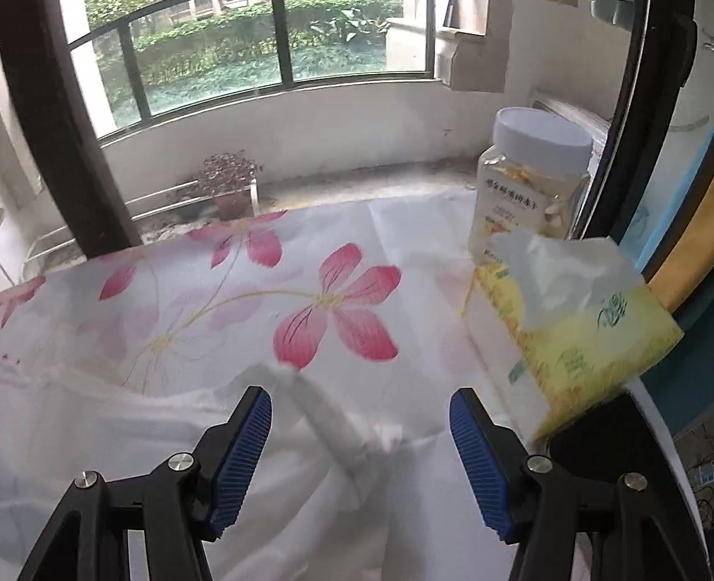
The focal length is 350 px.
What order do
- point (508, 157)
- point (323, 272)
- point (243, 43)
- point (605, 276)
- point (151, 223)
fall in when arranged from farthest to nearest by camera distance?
point (151, 223), point (243, 43), point (323, 272), point (508, 157), point (605, 276)

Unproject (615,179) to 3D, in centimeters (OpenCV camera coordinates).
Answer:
(43.9, -19.7, 45.4)

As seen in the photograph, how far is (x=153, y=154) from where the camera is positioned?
1416 millimetres

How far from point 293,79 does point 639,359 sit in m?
1.766

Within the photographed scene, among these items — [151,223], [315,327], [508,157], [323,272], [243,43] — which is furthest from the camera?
[151,223]

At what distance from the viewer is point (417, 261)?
0.253 m

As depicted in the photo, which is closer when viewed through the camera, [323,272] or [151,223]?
[323,272]

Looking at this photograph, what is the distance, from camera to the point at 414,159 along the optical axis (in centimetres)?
178.9

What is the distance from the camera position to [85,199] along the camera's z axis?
30.0 centimetres

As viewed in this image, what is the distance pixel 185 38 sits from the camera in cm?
116.0

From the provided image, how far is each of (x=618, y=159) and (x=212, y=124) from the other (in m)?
1.590

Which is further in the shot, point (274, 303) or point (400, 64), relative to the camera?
point (400, 64)

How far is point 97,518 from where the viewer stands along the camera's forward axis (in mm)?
48

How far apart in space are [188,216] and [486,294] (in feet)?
5.498

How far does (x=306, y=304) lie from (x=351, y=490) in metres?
0.128

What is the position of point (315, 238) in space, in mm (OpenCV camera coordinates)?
(-33, -43, 282)

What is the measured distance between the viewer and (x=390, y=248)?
0.264 m

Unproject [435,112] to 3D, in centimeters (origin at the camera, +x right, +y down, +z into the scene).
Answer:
(40.1, -92.0, 159.9)

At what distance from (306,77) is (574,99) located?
1466 mm

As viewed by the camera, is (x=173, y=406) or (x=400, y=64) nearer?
(x=173, y=406)

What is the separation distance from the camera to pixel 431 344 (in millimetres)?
204

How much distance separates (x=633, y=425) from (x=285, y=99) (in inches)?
66.04

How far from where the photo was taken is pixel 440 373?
191mm
